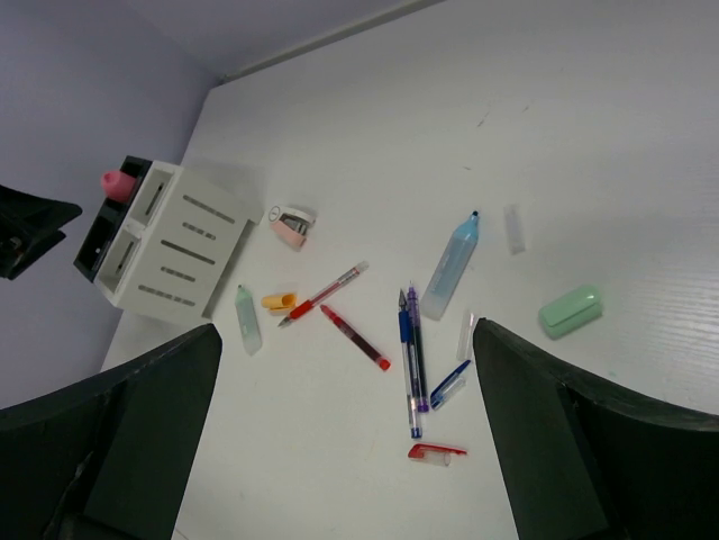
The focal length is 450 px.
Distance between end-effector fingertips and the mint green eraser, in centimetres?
22.8 cm
